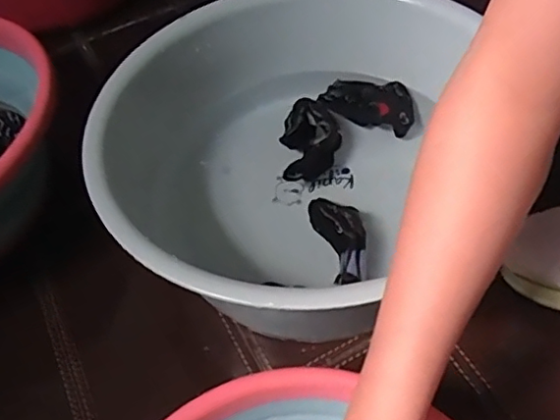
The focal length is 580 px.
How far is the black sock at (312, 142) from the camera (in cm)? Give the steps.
Edges: (308, 98), (308, 181)
Real span ~ 8.9 cm
Span in pixels = 181 - 98 = 83 px
Distance = focal length * real span / span in pixels = 580 * 8.9 / 83 = 62.2 cm
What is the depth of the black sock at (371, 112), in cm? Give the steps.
Edges: (319, 95), (413, 124)
Real span ~ 10.8 cm
Span in pixels = sqrt((413 - 319)**2 + (124 - 95)**2) = 98 px
Distance = focal length * real span / span in pixels = 580 * 10.8 / 98 = 63.9 cm
